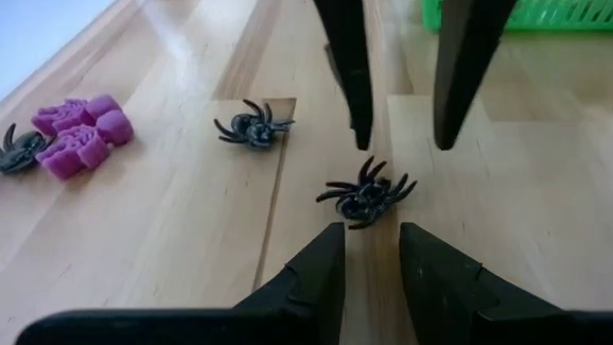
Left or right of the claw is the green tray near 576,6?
right

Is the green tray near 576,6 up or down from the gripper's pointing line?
up

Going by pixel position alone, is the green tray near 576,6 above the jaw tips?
yes

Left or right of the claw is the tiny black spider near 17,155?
left

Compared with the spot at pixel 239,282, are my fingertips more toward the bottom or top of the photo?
top

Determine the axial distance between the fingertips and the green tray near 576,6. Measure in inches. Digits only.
4.1

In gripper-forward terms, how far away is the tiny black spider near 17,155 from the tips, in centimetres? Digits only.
4.0

